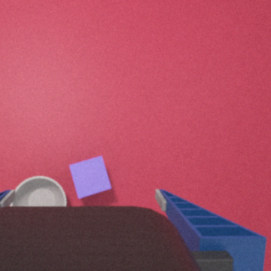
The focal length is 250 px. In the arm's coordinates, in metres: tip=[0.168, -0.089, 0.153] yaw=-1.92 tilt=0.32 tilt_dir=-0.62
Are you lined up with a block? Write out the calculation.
Block: at (89, 177)
Spot straight below the gripper: (82, 184)
Offset right in the picture: about 0.011 m
Offset up in the picture: about 0.009 m
Picture right, in the arm's axes = (cos(yaw), sin(yaw)) = (cos(-1.92), sin(-1.92)) = (-0.342, -0.940)
Picture up, in the arm's axes = (-sin(yaw), cos(yaw)) = (0.940, -0.342)
Move = offset right * picture right + offset up * picture up = 0.011 * (-0.342, -0.940) + 0.009 * (0.940, -0.342) = (0.005, -0.013) m
Goal = tip + move = (0.168, -0.089) + (0.005, -0.013) = (0.173, -0.102) m
Distance to move = sqrt(0.005^2 + (-0.013)^2) = 0.014 m
Lined up (within 0.02 m)? 0.014 < 0.02, so yes
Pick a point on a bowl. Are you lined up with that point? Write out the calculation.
Bowl: at (39, 193)
Spot straight below the gripper: (82, 184)
Offset right in the picture: about -0.069 m
Offset up in the picture: about -0.015 m
Picture right, in the arm's axes = (cos(yaw), sin(yaw)) = (cos(-1.92), sin(-1.92)) = (-0.342, -0.940)
Picture up, in the arm's axes = (-sin(yaw), cos(yaw)) = (0.940, -0.342)
Move = offset right * picture right + offset up * picture up = -0.069 * (-0.342, -0.940) + (-0.015) * (0.940, -0.342) = (0.009, 0.070) m
Goal = tip + move = (0.168, -0.089) + (0.009, 0.070) = (0.177, -0.019) m
Distance to move = sqrt(0.009^2 + 0.070^2) = 0.071 m
Lined up (within 0.02 m)? 0.071 >= 0.02, so no
